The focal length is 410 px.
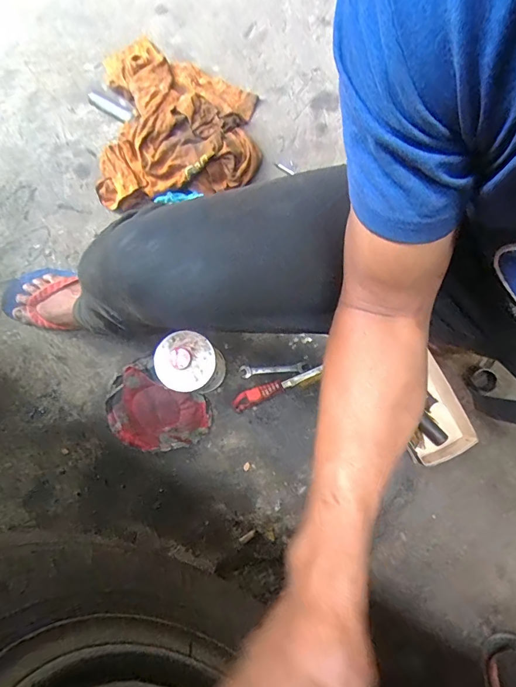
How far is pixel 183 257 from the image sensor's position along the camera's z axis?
0.312 metres

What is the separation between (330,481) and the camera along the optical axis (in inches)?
11.56

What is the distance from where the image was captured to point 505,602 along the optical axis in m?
0.687

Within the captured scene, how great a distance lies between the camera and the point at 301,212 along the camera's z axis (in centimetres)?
33.9

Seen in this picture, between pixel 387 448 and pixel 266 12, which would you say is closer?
pixel 387 448

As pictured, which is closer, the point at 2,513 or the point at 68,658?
the point at 68,658

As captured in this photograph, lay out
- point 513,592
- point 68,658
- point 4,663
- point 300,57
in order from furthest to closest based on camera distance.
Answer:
point 300,57 → point 513,592 → point 68,658 → point 4,663

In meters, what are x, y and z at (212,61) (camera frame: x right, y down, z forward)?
(-0.094, -0.580, 0.843)

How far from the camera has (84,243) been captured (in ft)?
2.662

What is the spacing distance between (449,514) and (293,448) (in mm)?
290

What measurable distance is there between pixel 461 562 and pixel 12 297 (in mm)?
924

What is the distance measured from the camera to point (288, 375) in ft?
2.462

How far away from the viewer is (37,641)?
0.383 meters

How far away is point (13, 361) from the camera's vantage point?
76.3cm

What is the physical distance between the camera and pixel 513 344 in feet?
1.381

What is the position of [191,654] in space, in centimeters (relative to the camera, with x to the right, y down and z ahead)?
(-7.8, 36.8, 48.5)

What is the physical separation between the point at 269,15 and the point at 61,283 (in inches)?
27.33

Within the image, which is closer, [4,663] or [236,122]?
[4,663]

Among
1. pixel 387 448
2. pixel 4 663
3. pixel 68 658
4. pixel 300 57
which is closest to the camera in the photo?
pixel 387 448

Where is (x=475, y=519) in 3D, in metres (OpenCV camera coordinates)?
(0.376, 0.303, 0.710)

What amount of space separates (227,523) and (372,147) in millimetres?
656

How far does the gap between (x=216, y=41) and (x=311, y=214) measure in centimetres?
73.3

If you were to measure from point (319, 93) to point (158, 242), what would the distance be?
0.701m
